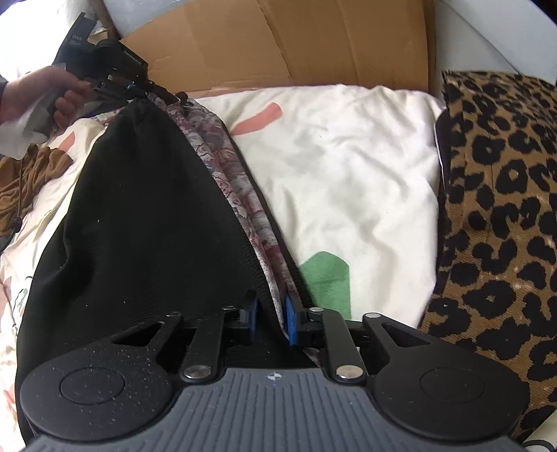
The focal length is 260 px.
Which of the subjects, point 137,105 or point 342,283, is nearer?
point 342,283

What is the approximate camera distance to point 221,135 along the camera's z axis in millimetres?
277

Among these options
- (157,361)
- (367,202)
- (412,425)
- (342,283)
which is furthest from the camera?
(367,202)

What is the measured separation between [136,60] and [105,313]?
10.95 inches

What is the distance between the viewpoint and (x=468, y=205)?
111 mm

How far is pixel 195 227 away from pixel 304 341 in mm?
128

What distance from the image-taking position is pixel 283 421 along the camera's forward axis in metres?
0.042

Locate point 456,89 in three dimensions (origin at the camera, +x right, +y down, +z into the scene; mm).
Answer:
(131, -106, 134)

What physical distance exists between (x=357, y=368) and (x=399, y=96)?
310mm

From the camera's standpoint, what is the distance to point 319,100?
0.291 meters

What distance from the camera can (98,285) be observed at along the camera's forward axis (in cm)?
18.0

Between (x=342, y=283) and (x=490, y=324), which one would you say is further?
(x=342, y=283)

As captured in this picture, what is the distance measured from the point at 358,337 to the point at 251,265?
8.9 centimetres

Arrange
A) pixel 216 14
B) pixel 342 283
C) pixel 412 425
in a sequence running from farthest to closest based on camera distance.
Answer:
pixel 216 14, pixel 342 283, pixel 412 425

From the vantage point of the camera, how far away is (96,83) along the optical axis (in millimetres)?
208

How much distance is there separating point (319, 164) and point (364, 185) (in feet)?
0.162

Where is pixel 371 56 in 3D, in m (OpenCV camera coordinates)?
(0.124, -0.233, 0.267)

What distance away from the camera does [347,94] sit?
0.273 meters

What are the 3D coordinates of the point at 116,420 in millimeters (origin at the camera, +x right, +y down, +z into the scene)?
(-32, 38, 34)

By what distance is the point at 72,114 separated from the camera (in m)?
0.195

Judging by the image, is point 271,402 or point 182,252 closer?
point 271,402

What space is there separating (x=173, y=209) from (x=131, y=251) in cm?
5.1

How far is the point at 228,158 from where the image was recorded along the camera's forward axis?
251mm
